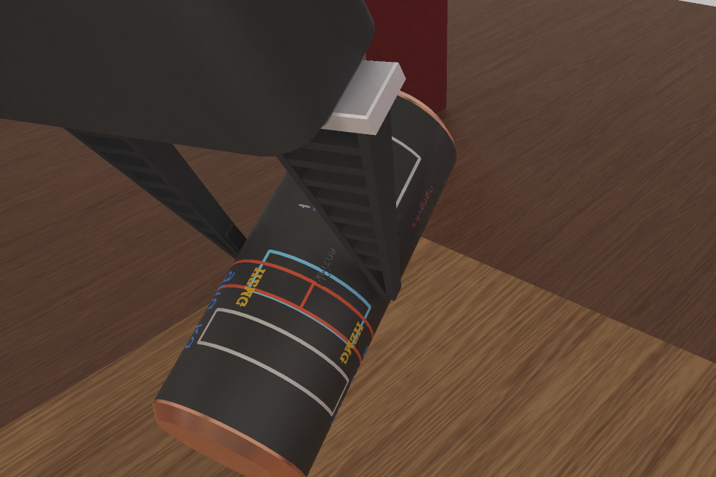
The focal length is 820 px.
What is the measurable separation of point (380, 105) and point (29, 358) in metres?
2.040

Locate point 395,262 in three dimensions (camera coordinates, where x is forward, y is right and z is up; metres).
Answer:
(0.244, 0.011, -0.007)

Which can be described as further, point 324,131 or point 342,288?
point 342,288

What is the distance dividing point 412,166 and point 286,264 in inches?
2.22

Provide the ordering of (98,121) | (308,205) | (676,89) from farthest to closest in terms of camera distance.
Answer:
(676,89)
(308,205)
(98,121)

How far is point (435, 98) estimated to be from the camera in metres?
3.076

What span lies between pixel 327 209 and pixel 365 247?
20 mm

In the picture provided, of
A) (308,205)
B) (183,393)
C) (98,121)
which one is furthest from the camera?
(308,205)

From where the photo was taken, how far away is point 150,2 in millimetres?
140

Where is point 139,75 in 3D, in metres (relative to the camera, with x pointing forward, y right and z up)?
(0.164, -0.044, 0.033)

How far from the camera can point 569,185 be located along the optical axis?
2602 millimetres

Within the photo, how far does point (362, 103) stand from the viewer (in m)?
0.171

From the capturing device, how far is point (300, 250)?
255 mm

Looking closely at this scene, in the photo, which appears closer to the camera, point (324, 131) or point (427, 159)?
point (324, 131)

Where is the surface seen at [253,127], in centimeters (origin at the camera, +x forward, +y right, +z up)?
(16.3, -2.1, 2.2)

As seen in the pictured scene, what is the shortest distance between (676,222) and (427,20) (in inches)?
43.57

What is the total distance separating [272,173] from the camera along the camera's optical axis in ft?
9.088

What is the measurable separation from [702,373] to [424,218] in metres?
0.458

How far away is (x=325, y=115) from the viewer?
0.169m

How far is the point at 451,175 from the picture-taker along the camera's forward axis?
2697 millimetres

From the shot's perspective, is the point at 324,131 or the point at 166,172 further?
the point at 166,172

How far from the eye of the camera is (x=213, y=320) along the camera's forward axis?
0.251 meters

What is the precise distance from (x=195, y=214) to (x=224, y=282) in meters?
0.026
